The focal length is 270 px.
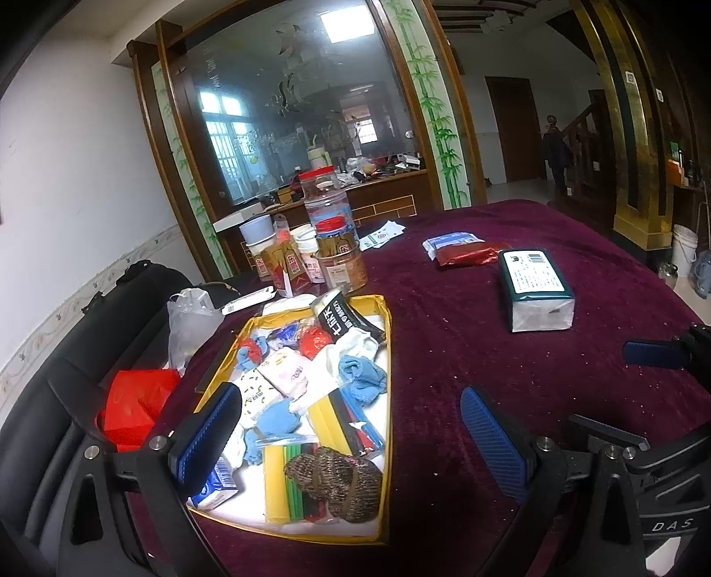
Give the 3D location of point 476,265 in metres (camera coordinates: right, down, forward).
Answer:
(0.230, -0.076, 0.464)

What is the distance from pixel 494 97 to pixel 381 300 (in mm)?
4974

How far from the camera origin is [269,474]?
0.20 meters

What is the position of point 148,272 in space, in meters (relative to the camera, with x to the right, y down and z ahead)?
(-1.066, -0.180, 1.145)

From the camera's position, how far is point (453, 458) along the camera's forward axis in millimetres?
199

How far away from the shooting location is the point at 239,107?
1166 mm

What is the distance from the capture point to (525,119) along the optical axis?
10.299 ft

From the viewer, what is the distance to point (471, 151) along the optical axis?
1121 millimetres

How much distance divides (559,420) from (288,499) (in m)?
0.25

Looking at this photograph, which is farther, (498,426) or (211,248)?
(211,248)

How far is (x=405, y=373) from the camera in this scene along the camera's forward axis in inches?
12.00

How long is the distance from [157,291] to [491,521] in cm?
152.0

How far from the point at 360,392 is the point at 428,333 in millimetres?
137

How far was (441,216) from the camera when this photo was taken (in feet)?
2.36

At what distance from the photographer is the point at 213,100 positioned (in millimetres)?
1136

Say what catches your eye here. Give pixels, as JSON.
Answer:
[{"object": "black sofa", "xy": [65, 354]}, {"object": "yellow tray", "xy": [386, 368]}]

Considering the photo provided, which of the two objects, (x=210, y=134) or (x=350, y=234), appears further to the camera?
(x=210, y=134)

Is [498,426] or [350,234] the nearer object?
[498,426]
